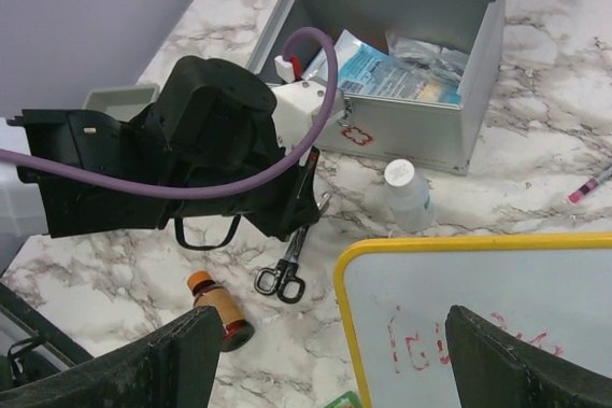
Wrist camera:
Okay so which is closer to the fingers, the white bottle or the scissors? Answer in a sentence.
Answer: Out of the white bottle and the scissors, the TCP is closer to the white bottle.
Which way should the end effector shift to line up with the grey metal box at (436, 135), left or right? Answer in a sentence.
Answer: With the gripper as reference, the grey metal box sits to the right.
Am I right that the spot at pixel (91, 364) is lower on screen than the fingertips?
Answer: Yes.
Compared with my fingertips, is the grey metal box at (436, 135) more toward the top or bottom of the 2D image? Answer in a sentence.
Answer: The grey metal box at (436, 135) is closer to the top edge than the fingertips.
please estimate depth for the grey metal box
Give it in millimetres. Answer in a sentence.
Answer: From the viewpoint of this photo, the grey metal box is 427 millimeters away.
